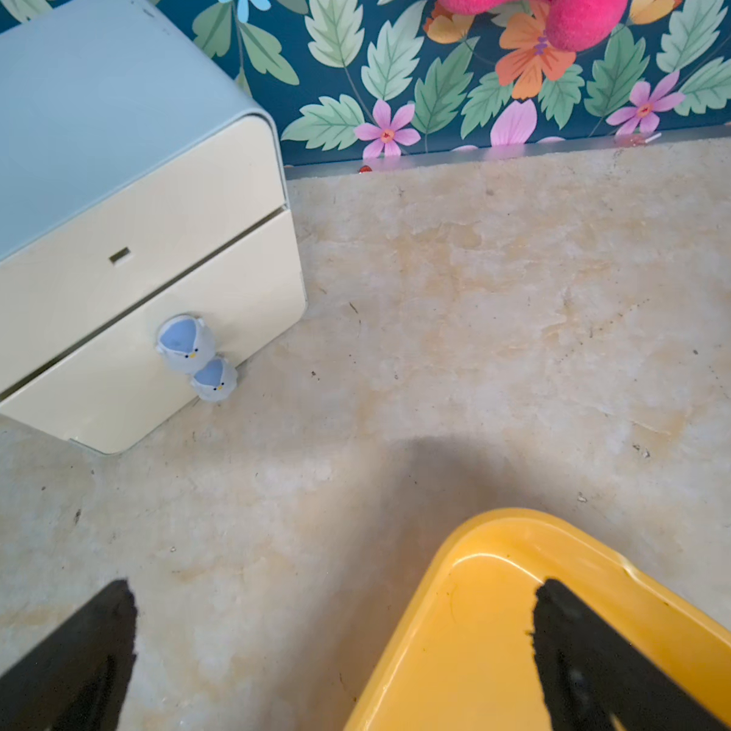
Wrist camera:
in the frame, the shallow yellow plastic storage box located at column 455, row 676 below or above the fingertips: below
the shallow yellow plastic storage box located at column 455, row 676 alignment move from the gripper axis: right 0.062 metres; down 0.158 metres
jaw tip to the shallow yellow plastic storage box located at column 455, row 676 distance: 0.183 metres
